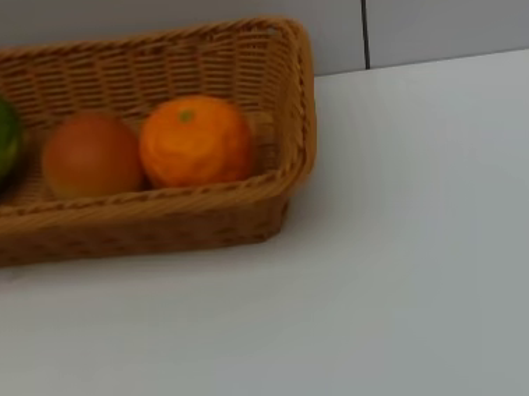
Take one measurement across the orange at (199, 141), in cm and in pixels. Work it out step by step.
Real size: about 7.5 cm
Endpoints: (140, 141), (253, 141)
Size in the image = 253 - 140 = 113 px
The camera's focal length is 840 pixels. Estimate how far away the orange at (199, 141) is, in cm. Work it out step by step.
Distance = focal length * real size / size in the image = 840 * 7.5 / 113 = 55.8 cm
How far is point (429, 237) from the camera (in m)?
0.55
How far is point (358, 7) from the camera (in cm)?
65.6
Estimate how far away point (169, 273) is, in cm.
55.2
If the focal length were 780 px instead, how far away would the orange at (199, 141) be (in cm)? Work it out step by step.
Distance = focal length * real size / size in the image = 780 * 7.5 / 113 = 51.8 cm
